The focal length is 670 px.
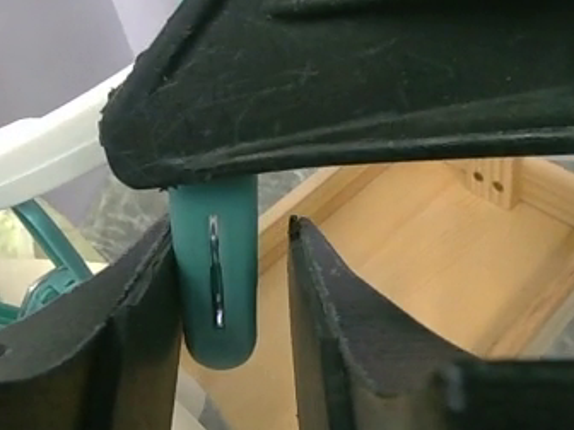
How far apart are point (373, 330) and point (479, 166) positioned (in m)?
0.530

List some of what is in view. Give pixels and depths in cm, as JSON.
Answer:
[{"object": "teal clothespin", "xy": [216, 301], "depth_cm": 12.6}]

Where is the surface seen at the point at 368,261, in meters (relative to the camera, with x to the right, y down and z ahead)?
(0.070, 0.040, 0.593)

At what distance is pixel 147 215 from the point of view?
2.253ft

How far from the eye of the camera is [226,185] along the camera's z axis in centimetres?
11.4

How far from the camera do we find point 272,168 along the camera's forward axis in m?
0.102

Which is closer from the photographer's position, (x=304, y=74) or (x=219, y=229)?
(x=304, y=74)

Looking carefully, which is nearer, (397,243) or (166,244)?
(166,244)

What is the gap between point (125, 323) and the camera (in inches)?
3.42

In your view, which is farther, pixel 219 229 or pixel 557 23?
pixel 219 229

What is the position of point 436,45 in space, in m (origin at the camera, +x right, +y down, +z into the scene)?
(0.021, -0.024, 0.092)

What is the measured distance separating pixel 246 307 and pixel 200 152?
0.129 feet

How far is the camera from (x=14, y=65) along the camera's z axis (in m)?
0.611

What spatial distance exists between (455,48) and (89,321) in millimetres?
61

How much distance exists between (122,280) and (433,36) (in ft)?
0.192

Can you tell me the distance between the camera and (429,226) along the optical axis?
60.6 centimetres

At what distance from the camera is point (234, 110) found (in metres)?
0.099

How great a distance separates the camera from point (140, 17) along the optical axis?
727mm
